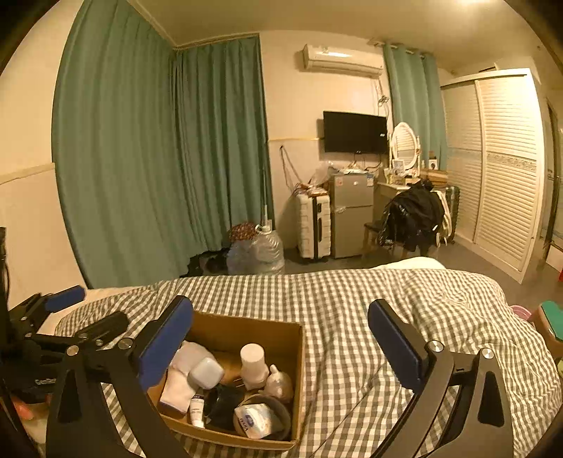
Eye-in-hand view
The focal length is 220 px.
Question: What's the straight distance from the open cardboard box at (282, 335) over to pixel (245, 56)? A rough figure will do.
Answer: 2.5 m

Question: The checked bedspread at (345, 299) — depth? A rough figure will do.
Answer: 0.5 m

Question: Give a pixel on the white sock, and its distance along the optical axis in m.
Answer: no white sock in this image

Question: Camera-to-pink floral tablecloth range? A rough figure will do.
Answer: pink floral tablecloth not visible

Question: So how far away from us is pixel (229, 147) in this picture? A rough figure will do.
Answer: 2.1 m

